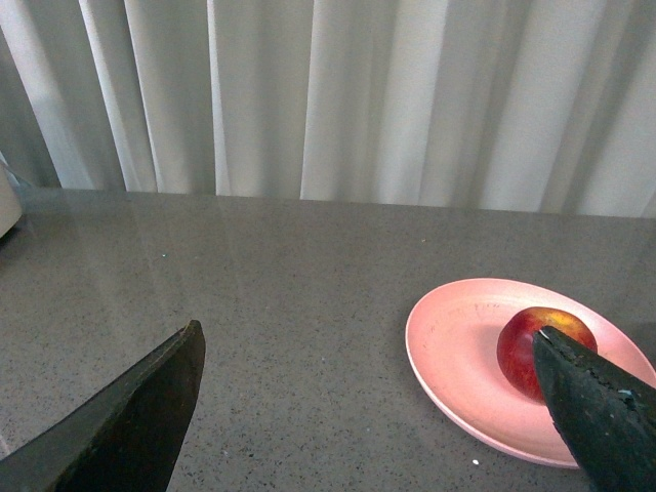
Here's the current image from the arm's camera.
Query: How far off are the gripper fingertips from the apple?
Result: 309 millimetres
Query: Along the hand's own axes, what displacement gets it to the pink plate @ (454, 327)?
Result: 132 millimetres right, 228 millimetres down, 271 millimetres forward
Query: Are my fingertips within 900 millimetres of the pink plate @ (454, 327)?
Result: yes
